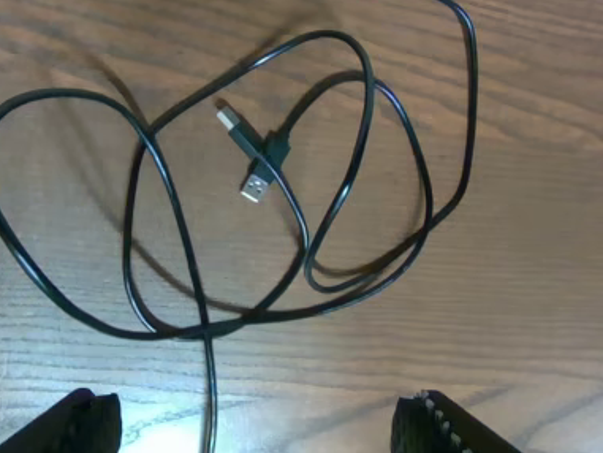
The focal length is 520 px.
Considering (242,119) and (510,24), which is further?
(510,24)

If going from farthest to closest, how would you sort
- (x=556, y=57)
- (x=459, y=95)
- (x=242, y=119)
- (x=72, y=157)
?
(x=556, y=57)
(x=459, y=95)
(x=242, y=119)
(x=72, y=157)

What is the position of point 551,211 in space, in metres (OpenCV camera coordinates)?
(0.181, -0.011, 0.391)

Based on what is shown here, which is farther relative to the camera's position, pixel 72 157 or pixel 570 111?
pixel 570 111

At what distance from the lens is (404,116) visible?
13.46 inches

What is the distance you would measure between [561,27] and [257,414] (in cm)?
34.0

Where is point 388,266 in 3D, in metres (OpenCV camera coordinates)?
(0.057, 0.027, 0.349)

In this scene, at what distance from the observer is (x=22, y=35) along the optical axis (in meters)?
0.26

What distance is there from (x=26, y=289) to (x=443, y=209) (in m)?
0.27

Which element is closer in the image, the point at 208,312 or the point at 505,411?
the point at 208,312

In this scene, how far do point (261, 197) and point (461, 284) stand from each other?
0.16m

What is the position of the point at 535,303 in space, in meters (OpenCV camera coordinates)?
(0.172, 0.057, 0.392)

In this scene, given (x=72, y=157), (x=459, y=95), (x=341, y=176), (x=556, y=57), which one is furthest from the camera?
(x=556, y=57)

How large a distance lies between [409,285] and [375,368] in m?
0.06

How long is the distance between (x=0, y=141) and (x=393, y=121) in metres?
0.23

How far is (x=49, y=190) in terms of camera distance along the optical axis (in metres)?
0.27

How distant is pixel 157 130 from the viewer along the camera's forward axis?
29.0 cm

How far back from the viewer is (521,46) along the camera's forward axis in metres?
0.37

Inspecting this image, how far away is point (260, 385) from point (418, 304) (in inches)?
4.77

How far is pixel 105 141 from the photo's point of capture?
0.925 ft

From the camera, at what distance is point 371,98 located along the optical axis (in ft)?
1.07

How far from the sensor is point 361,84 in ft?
1.09

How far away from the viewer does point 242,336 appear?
31.8 centimetres
